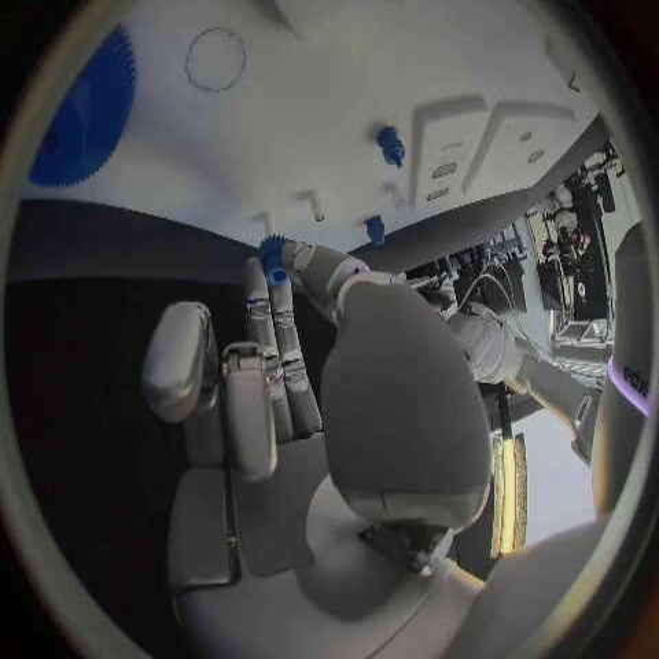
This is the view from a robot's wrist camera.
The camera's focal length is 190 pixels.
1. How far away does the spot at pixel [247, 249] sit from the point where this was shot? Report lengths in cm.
I'd estimate 18.9 cm.
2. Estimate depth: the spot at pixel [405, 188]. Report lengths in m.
Maybe 0.149 m.
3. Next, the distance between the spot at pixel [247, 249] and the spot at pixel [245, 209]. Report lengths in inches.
Roughly 2.8 in.
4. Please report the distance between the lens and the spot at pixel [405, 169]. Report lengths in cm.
Looks like 12.3 cm.
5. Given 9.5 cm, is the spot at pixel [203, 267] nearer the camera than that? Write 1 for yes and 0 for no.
0
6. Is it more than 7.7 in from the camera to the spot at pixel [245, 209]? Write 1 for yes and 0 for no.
0
